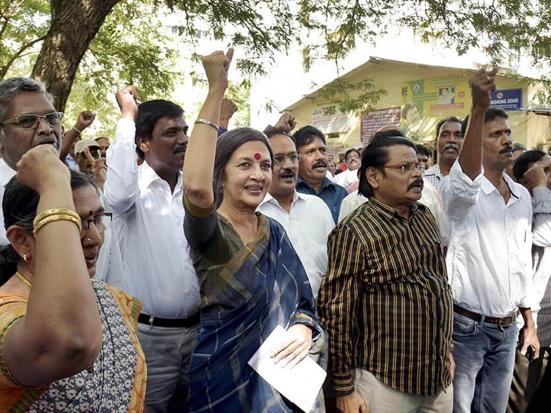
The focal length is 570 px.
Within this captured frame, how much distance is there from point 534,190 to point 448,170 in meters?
0.67

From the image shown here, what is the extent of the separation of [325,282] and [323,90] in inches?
205

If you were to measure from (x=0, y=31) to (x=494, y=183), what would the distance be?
7854 millimetres

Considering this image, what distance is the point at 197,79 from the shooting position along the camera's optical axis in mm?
8318

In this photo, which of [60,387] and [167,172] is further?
[167,172]

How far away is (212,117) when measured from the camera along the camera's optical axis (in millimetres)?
2128

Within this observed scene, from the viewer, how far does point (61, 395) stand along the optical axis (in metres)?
1.44

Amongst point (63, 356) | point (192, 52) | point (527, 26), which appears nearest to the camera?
point (63, 356)

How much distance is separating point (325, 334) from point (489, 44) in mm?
5264

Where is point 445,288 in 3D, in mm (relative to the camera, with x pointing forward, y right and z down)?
(2900, 860, 418)

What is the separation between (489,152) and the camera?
11.9 feet

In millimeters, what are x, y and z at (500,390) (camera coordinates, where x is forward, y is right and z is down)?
(3492, 1371, 1121)

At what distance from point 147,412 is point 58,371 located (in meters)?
1.50

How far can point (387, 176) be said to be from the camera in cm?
304

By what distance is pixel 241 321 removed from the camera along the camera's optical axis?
7.50ft

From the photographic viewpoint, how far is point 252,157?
96.7 inches

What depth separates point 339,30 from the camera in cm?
712

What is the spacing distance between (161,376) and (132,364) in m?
1.02

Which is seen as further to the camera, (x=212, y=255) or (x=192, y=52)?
(x=192, y=52)

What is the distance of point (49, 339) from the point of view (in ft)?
4.01

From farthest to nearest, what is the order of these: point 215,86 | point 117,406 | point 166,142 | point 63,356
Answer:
point 166,142 → point 215,86 → point 117,406 → point 63,356

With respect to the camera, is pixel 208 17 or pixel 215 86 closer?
pixel 215 86

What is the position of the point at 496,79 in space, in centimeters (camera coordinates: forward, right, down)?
(1572, 607, -348)
